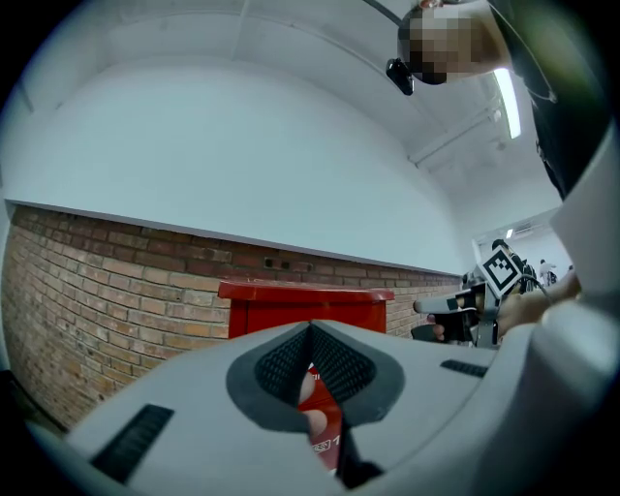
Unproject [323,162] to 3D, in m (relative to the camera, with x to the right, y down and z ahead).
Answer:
(0.068, -0.465, 0.721)

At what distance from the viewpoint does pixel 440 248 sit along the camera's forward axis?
1304mm

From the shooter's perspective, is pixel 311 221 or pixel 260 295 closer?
pixel 260 295

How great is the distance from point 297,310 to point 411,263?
1.011m

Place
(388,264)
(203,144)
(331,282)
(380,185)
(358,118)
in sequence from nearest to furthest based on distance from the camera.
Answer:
1. (203,144)
2. (331,282)
3. (388,264)
4. (380,185)
5. (358,118)

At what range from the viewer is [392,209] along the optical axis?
36.95 inches

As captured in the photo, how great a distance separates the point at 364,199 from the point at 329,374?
872 millimetres

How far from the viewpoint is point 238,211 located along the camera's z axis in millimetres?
474

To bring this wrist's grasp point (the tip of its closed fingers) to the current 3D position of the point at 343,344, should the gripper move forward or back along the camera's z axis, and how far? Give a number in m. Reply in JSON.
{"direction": "back", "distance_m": 0.036}

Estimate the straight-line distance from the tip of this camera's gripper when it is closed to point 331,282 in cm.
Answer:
64.3

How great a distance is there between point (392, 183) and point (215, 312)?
1.406 m

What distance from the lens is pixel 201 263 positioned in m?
0.489

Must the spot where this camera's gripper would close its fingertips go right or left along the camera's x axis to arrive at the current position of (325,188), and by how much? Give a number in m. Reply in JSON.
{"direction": "right", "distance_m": 0.063}

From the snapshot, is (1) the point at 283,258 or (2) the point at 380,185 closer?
(1) the point at 283,258

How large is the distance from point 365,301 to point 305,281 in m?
0.413

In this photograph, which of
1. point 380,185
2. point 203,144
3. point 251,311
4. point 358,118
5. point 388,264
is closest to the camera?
point 251,311

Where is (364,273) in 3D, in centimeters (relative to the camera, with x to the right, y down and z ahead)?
(33.0, 15.6, 85.2)

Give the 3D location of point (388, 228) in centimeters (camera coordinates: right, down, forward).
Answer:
(49.9, -12.8, 86.1)

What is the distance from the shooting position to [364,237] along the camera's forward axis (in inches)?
28.81

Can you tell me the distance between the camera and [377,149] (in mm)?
1082

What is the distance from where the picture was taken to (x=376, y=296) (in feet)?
0.952

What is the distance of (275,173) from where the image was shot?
0.574 m

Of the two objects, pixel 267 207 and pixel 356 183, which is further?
pixel 356 183

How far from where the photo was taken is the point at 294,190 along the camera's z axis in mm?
600

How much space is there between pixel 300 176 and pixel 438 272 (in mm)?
1620

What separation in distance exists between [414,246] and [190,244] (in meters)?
1.364

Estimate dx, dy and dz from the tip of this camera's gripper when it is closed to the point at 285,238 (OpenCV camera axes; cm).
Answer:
(-10.1, -8.8, 42.3)
